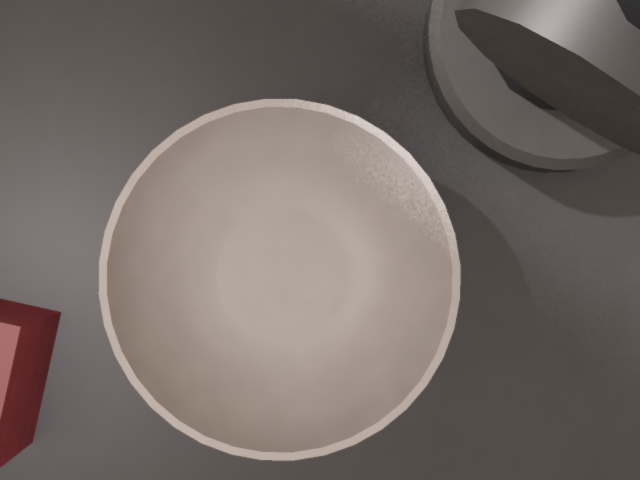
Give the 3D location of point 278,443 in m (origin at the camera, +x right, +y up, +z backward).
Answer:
(-0.016, -0.077, -0.469)

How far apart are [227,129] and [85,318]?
0.325ft

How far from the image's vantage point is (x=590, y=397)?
50.2 centimetres

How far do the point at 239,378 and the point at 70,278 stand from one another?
80 millimetres

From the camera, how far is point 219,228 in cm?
49.6

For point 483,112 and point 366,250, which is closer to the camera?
point 483,112

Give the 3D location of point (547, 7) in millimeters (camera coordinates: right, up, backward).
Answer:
(55, 57, -303)

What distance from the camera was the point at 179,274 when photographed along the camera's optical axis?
493mm

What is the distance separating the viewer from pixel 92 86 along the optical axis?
50.0 cm

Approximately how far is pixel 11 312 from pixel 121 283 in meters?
0.04

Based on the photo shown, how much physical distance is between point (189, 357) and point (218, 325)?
1.8 centimetres

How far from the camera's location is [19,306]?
1.598 feet

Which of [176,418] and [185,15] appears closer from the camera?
[176,418]

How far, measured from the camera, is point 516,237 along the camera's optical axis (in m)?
0.50

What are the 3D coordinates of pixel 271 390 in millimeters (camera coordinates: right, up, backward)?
(-19, -59, -491)

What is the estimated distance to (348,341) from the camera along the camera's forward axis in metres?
0.50

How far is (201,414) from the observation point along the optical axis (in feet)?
1.55

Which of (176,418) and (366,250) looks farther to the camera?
(366,250)

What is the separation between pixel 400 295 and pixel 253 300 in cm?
5.9

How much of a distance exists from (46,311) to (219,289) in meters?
0.07

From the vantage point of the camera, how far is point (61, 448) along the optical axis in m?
0.50
